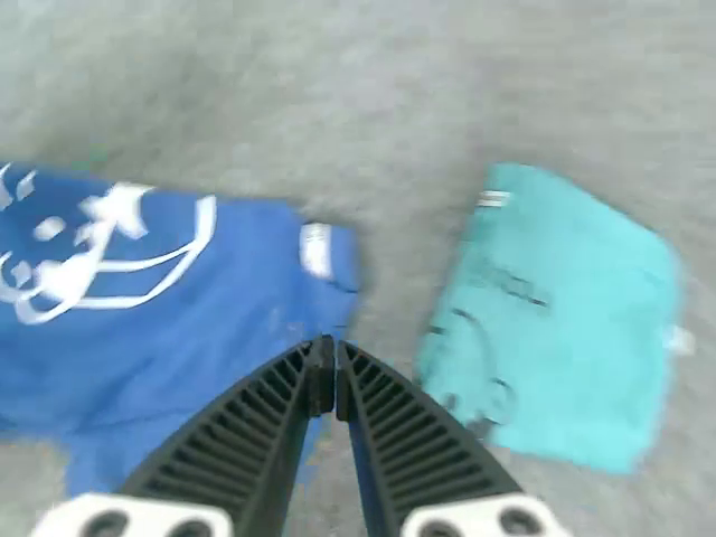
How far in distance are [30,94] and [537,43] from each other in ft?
1.063

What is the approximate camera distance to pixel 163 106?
1.003ft

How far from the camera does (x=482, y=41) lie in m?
0.345

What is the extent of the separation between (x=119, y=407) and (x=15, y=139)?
16.5 centimetres

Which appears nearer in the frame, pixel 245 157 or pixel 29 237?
pixel 29 237

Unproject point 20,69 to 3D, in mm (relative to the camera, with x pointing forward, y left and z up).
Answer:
(292, 203, 116)

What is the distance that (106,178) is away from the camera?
297mm

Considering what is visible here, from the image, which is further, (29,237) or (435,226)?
(435,226)

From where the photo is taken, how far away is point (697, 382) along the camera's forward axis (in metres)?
0.357

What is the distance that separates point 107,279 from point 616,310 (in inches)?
12.14

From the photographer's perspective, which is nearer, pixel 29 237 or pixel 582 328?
pixel 29 237

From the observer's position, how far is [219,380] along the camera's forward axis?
0.297 m

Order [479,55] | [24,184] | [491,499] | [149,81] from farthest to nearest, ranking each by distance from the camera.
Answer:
1. [479,55]
2. [149,81]
3. [24,184]
4. [491,499]

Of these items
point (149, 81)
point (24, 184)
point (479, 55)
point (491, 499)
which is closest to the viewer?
point (491, 499)

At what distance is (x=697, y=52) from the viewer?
1.232 feet

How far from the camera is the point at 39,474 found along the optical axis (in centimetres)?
27.9

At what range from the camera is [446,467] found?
0.293 feet

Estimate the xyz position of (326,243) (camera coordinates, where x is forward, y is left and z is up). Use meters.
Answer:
(0.291, 0.025, 0.015)

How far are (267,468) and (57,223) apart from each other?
0.246m

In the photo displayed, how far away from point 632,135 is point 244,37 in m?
0.274

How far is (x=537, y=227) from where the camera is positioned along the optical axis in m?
0.314

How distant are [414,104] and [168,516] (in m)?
0.305

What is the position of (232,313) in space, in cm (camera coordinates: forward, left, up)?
(30.4, 8.3, -2.7)
